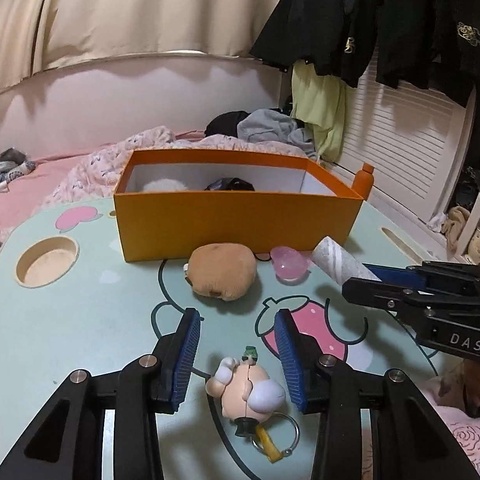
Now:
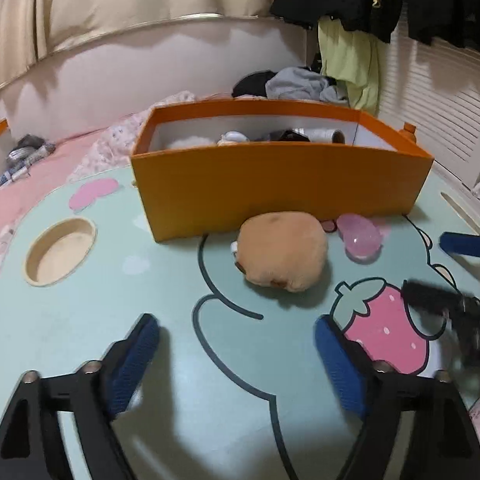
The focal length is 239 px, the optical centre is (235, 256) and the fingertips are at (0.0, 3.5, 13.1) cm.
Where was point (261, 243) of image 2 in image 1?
[205, 265]
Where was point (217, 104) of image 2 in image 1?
[187, 151]
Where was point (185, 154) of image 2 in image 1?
[156, 196]
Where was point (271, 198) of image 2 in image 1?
[219, 232]
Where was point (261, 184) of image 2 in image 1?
[212, 221]
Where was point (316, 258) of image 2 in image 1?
[243, 276]
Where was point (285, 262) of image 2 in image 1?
[221, 278]
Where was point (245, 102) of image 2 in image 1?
[210, 151]
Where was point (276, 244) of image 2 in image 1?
[215, 265]
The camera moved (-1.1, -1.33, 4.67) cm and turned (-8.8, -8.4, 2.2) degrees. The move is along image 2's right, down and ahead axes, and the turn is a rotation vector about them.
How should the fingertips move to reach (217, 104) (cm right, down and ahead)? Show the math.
Match in image 1: (187, 151)
Lens distortion: too large to triangulate
Depth: about 20.4 cm
Right of the camera: about -1.8 cm
Down from the camera: about -15.2 cm
From the fingertips = (right, down, depth) - fingertips = (-1.8, -15.2, 20.4) - (0.0, 3.5, 13.1) = (-1.8, -18.7, 7.3) cm
Would closing now pinch that exact spot? no
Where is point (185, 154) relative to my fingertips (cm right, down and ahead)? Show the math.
Match in image 1: (156, 196)
Lens distortion: small
With the camera's turn undone = (156, 196) rotated by (8.8, 8.4, -2.2) degrees = (187, 161)
Disparity in y = 161 - 154 = 7 px, too small to triangulate
Depth: about 11.9 cm
Right of the camera: about -2.7 cm
Down from the camera: about -5.5 cm
From the fingertips = (right, down, depth) - fingertips = (-2.7, -5.5, 11.9) - (0.0, 3.5, 13.1) = (-2.7, -9.0, -1.2) cm
Would closing now pinch that exact spot? no
